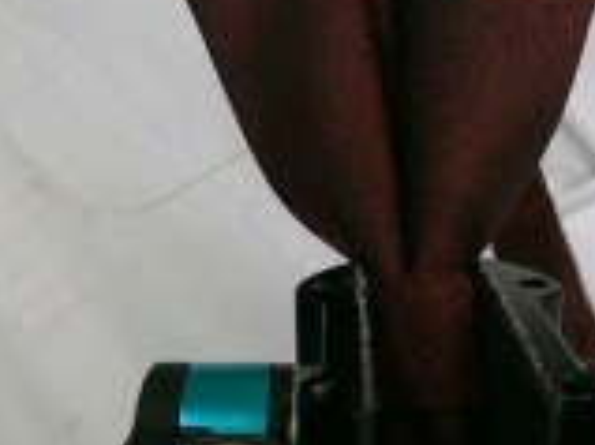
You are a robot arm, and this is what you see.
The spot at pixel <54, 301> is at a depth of 22.6 centimeters.
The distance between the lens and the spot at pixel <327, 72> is 9.6 centimeters.
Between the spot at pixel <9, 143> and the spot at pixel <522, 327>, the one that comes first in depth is the spot at pixel <522, 327>.
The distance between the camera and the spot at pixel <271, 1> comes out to 9.6 centimeters.
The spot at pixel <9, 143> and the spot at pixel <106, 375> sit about 8.9 centimeters from each other.
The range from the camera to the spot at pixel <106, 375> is 21.1 centimeters.
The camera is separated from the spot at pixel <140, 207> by 24.2 centimeters.
